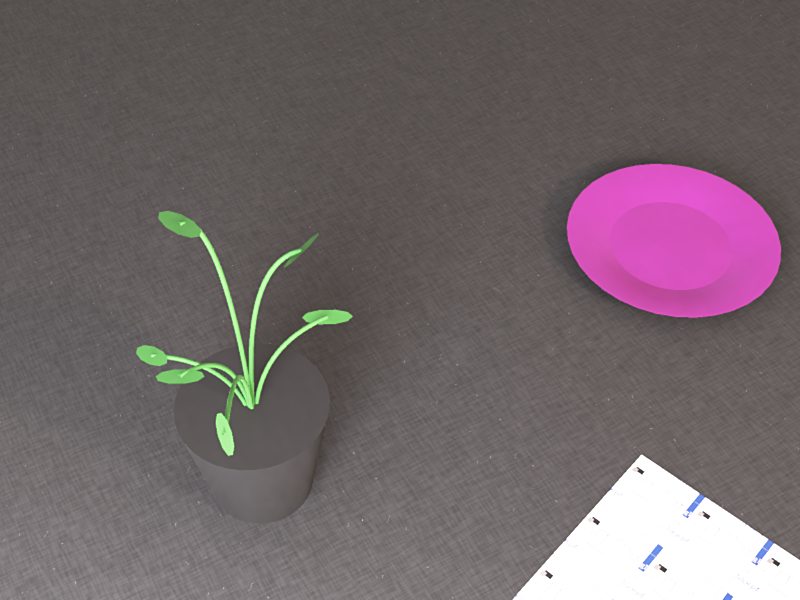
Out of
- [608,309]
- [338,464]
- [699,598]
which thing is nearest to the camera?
[699,598]

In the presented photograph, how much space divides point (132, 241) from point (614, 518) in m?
0.66

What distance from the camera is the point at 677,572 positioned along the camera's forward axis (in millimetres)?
1158

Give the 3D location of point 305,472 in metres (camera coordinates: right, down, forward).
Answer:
(-0.090, 0.164, 1.138)

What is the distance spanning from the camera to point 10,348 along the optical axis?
133.1 cm

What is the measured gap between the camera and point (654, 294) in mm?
1378

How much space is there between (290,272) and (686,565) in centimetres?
55.7

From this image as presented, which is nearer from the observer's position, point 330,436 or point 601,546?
point 601,546

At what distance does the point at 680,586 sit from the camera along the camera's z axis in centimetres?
114.8

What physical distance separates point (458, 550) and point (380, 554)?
0.251ft

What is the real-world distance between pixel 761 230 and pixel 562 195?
0.24 metres

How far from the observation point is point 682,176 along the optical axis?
4.922 feet

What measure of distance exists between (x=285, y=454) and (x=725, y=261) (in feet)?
2.04

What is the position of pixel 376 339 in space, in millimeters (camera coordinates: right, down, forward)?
(-26, 44, 1344)

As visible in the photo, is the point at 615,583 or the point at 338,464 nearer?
the point at 615,583

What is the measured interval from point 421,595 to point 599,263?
18.54 inches

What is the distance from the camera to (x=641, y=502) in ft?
3.97

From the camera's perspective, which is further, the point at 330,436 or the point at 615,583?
the point at 330,436

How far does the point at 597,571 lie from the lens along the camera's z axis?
115.8cm

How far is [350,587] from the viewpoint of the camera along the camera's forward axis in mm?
1145

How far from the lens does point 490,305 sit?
1378mm

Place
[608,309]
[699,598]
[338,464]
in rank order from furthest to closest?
[608,309], [338,464], [699,598]

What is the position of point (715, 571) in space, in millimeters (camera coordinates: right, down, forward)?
(306, 263, 1159)
